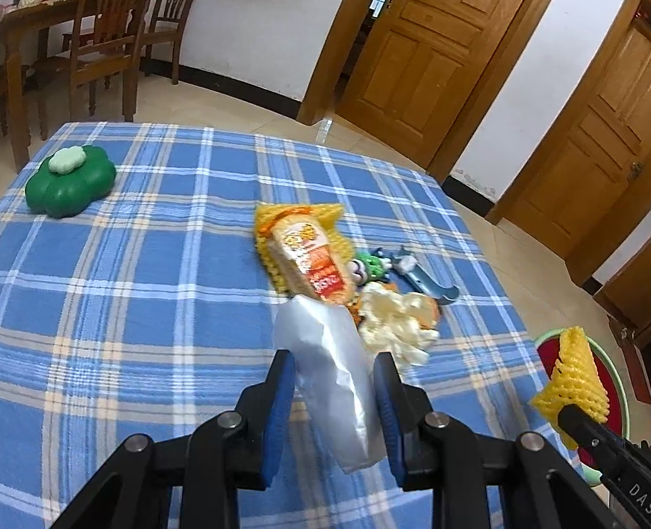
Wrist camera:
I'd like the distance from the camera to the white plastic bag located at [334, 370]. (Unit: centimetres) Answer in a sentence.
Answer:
Along the camera's viewing axis, the white plastic bag located at [334, 370] is 10.5cm out.
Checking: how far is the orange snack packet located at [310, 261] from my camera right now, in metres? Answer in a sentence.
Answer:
Along the camera's viewing axis, the orange snack packet located at [310, 261] is 0.217m out.
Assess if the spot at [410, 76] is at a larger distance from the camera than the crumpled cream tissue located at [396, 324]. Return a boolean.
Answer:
True
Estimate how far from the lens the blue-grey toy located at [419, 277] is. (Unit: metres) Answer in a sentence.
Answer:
Measured from the camera, the blue-grey toy located at [419, 277] is 0.281m away.
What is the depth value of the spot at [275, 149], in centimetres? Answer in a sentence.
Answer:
The distance from the camera to the spot at [275, 149] is 37.4cm.
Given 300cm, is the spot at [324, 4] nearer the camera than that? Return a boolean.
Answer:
True
